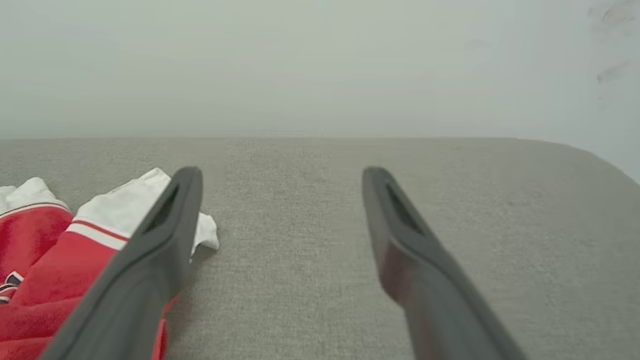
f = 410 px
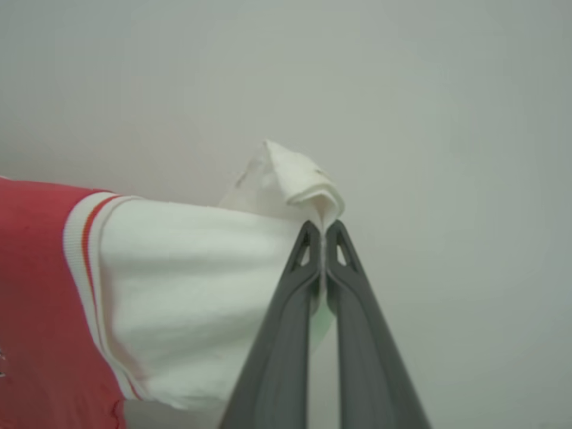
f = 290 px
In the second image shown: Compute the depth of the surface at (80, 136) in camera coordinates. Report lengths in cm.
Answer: Relative to the camera, the surface at (80, 136) sits at a depth of 32.9 cm.
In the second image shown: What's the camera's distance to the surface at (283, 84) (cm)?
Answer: From the lens, the surface at (283, 84) is about 29.4 cm away.
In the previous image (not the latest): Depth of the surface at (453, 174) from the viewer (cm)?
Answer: Measured from the camera, the surface at (453, 174) is 42.1 cm away.
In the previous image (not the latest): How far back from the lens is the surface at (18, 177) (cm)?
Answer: Along the camera's viewing axis, the surface at (18, 177) is 38.9 cm out.
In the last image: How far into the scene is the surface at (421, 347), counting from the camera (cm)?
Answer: The depth of the surface at (421, 347) is 34.8 cm.
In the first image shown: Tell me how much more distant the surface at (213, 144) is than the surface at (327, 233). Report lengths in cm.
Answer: The offset in depth of the surface at (213, 144) relative to the surface at (327, 233) is 13.2 cm.
